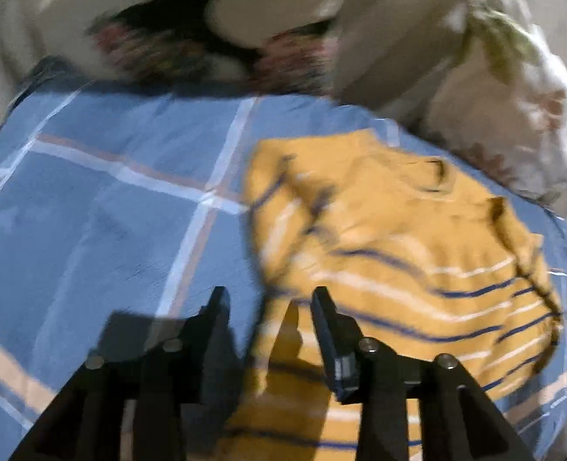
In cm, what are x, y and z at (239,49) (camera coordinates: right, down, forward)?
(-4.0, -17.4, 21.4)

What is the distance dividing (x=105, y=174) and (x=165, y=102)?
0.104 m

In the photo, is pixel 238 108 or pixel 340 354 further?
pixel 238 108

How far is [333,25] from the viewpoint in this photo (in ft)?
0.678

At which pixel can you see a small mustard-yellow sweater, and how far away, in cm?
[394,242], 20.9 cm

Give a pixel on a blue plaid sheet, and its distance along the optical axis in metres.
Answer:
(98, 225), 0.171 metres

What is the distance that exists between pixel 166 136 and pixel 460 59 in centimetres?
34.2

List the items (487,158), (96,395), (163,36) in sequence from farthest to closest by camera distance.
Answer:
(487,158)
(163,36)
(96,395)

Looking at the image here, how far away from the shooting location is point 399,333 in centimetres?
17.1

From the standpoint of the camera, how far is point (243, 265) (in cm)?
19.3

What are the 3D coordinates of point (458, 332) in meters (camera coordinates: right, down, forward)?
(0.143, 0.083, 0.173)

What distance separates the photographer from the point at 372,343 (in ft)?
0.258

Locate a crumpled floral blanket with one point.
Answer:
(533,103)

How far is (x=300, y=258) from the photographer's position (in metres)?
0.180

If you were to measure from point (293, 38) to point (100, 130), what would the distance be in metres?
0.209

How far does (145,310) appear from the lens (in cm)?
15.9

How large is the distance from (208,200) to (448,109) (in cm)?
33.2

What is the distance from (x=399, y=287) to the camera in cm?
18.5

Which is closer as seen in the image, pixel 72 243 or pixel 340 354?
pixel 340 354

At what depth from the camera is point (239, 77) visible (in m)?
0.256
